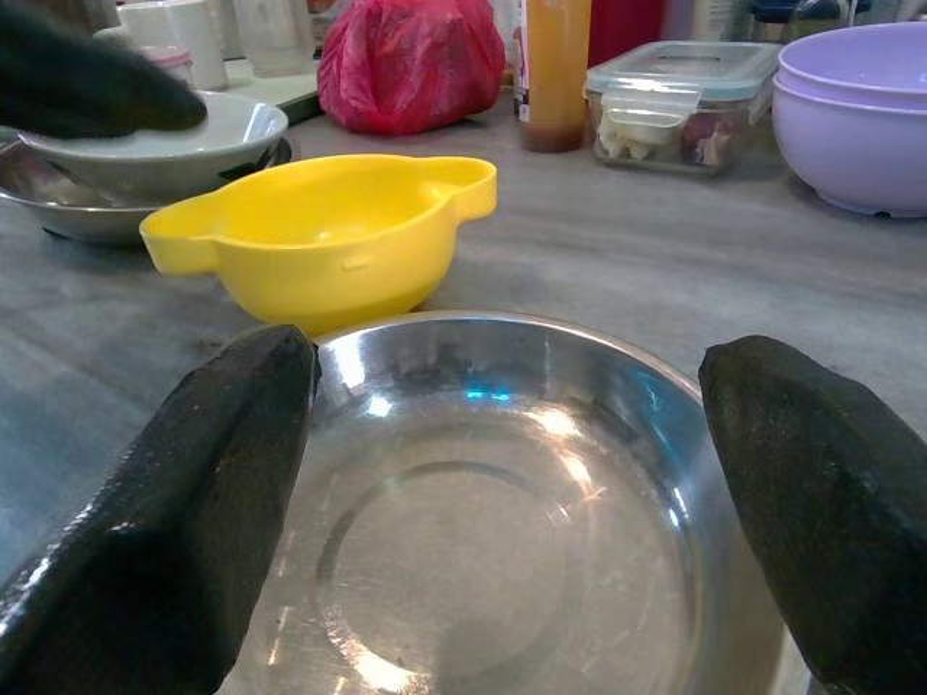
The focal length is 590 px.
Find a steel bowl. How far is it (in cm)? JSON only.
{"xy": [513, 520], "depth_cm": 17.2}
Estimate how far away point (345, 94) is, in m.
0.505
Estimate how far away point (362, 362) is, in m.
0.208
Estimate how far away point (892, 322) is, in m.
0.246
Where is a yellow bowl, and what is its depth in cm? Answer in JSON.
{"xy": [391, 213], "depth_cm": 29.7}
